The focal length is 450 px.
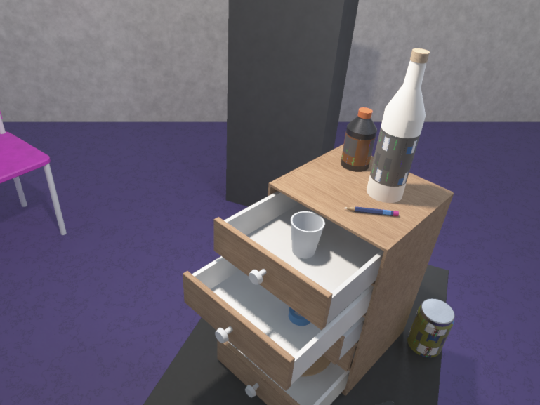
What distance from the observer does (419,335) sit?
3.798 ft

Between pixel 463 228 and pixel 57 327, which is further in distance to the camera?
pixel 463 228

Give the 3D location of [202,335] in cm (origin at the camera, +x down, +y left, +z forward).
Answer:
(35.1, 17.9, 119.6)

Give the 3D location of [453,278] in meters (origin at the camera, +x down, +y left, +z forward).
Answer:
(0.390, -0.943, 2.331)

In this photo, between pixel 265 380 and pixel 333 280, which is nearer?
pixel 333 280

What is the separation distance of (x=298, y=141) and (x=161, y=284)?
0.997 metres

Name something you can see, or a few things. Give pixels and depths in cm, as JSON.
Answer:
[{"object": "bottle", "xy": [359, 142], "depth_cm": 99.3}, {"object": "jar", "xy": [430, 328], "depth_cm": 112.3}, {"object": "cup", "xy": [305, 238], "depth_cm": 87.4}]

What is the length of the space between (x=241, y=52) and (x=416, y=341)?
62.81 inches

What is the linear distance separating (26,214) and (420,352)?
87.71 inches

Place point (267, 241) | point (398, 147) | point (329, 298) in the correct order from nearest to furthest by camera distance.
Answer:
point (329, 298)
point (398, 147)
point (267, 241)

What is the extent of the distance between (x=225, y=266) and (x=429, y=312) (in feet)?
1.781

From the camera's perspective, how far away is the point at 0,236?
2.358m

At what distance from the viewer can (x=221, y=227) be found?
862mm

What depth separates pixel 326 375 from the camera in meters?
1.111

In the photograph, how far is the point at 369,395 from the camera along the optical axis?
108.5 centimetres

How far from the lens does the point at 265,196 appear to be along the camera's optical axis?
263.1 cm

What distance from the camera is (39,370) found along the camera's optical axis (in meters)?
1.746

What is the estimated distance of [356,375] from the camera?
3.504 ft
